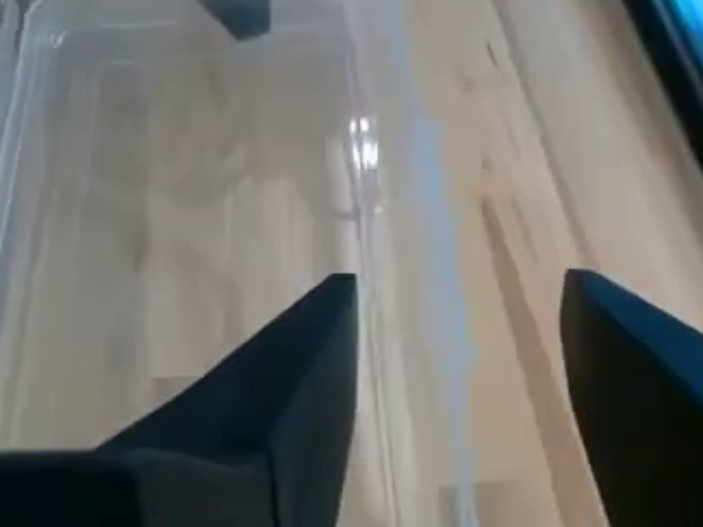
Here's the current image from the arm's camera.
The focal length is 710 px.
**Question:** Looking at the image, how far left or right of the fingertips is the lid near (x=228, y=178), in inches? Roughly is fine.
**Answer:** 3 to the left

